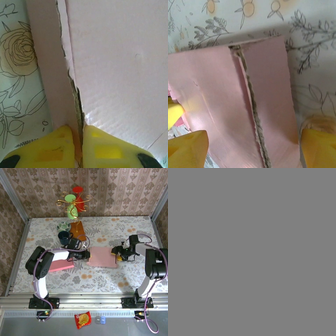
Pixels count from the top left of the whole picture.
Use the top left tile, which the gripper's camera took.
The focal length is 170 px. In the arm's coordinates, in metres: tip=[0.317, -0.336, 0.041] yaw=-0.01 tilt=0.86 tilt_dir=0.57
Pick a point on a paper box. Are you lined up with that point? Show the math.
Paper box: at (131, 55)
Spot straight below the gripper: (52, 125)
Error right in the image ≈ 0.043 m
Error up in the image ≈ 0.045 m
Image right, in the arm's axes = (cos(yaw), sin(yaw)) = (cos(-0.01), sin(-0.01)) = (1.000, -0.010)
Image up, in the arm's axes = (-sin(yaw), cos(yaw)) = (0.010, 1.000)
Move = error right × image right + error up × image up = 0.043 × (1.000, -0.010) + 0.045 × (0.010, 1.000) = (0.043, 0.045) m
Target = tip + move = (0.317, -0.336) + (0.043, 0.045) = (0.360, -0.291) m
Length of the move = √(0.043² + 0.045²) = 0.062 m
Lined up (within 0.02 m)? 0.062 ≥ 0.02, so no
